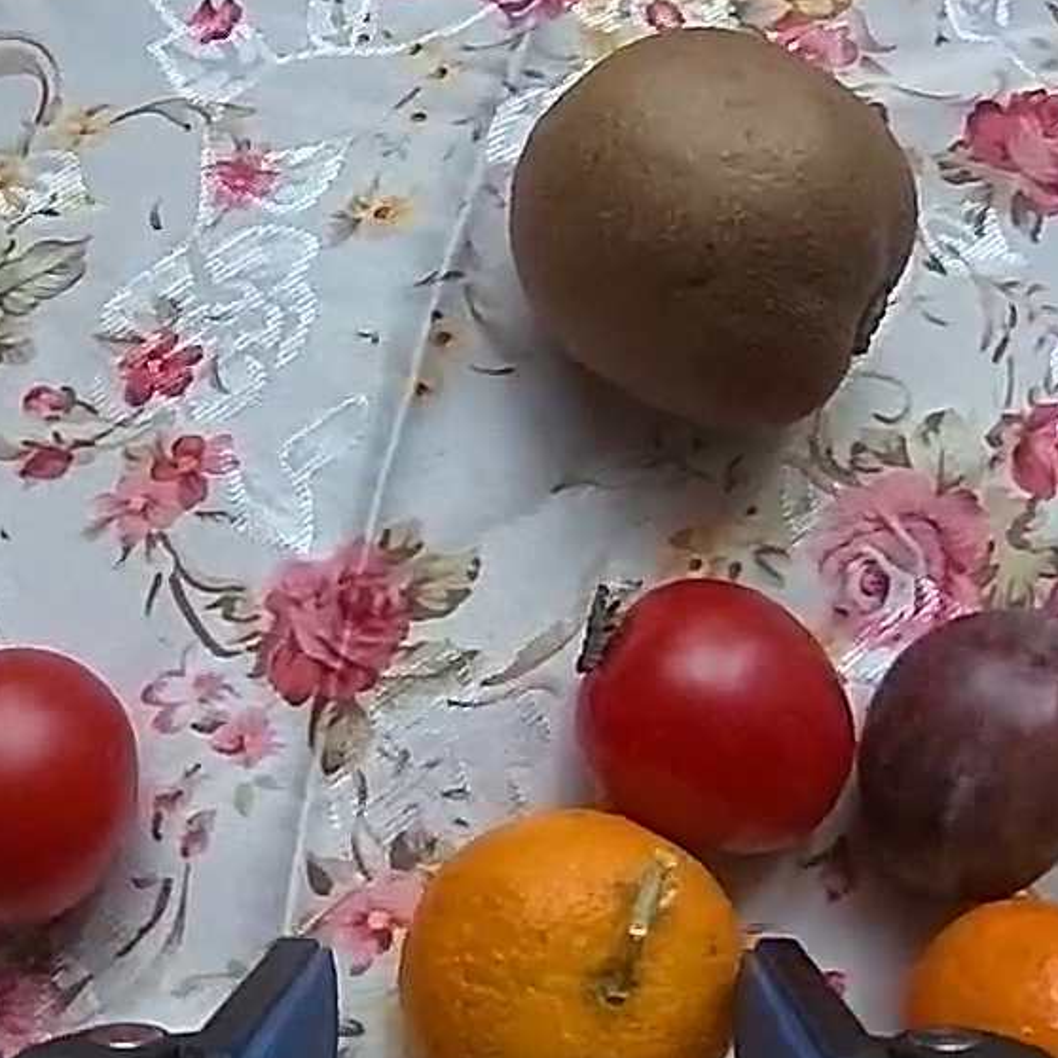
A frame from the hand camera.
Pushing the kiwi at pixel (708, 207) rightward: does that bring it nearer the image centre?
no

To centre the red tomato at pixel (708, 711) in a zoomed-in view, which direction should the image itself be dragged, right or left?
left

